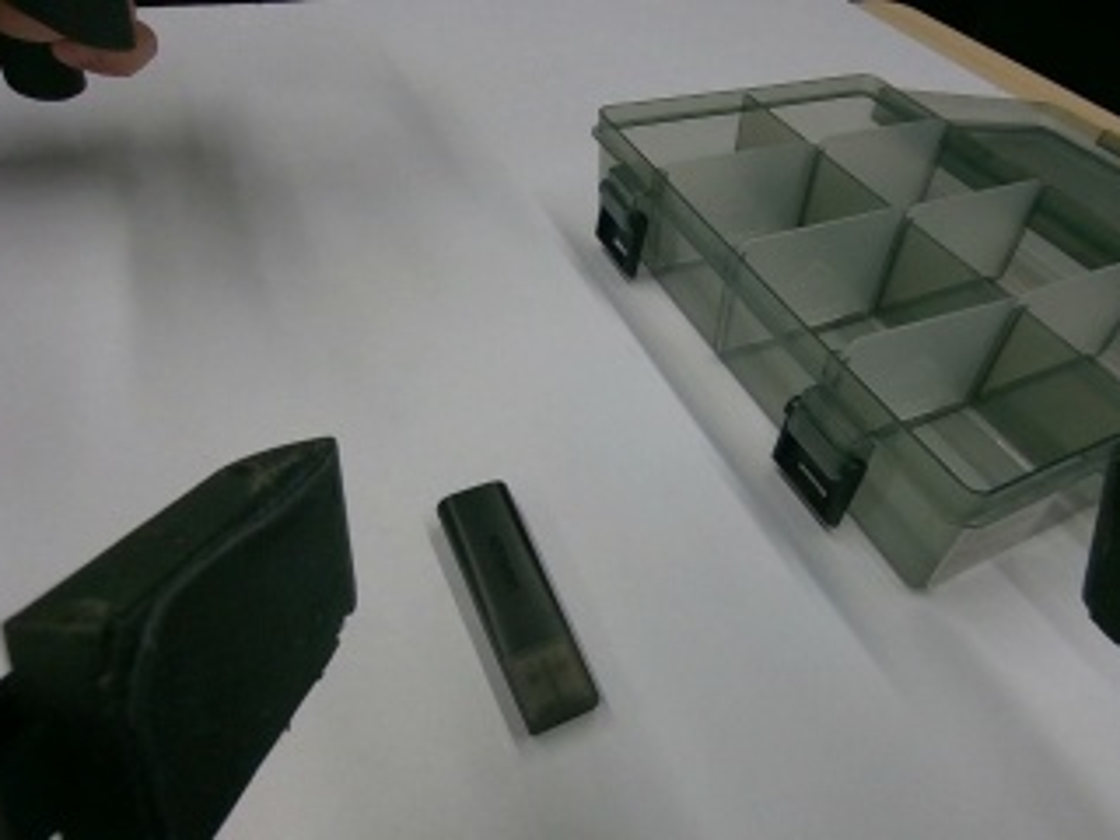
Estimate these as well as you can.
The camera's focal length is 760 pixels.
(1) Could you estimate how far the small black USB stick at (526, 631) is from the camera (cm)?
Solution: 16.7 cm.
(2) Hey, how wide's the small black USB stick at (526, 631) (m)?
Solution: 0.017 m.
